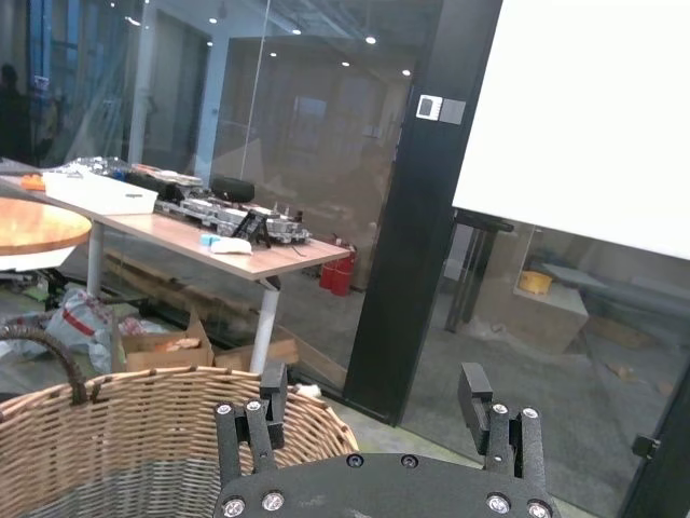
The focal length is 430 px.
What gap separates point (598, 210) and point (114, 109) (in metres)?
2.598

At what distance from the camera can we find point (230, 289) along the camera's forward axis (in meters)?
2.392

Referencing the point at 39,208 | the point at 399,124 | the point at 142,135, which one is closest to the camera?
the point at 39,208

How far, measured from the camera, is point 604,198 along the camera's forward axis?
4.797ft

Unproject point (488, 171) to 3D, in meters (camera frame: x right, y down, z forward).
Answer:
(0.545, -0.342, 1.607)

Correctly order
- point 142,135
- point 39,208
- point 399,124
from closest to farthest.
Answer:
point 39,208 → point 399,124 → point 142,135

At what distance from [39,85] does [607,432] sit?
3718mm

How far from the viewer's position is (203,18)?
7.074ft

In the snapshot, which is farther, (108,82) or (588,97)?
(108,82)

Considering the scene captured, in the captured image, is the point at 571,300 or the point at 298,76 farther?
the point at 298,76

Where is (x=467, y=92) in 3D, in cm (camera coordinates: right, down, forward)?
(46.5, -64.2, 160.8)

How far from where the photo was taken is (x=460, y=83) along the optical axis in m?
1.614

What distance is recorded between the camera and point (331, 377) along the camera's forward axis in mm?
2062

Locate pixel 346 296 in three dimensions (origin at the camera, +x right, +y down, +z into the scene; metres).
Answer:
(0.008, 0.161, 1.978)

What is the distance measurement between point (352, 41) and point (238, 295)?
1.398m

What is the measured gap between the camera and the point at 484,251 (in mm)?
1687

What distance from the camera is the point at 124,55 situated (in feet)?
7.966

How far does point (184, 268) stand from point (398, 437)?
5.115ft

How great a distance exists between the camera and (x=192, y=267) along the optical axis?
252.3 centimetres

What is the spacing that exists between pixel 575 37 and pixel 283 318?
5.503 ft

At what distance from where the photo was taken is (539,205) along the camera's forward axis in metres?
1.551

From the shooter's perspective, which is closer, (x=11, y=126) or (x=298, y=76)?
(x=298, y=76)

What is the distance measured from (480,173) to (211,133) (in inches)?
55.21
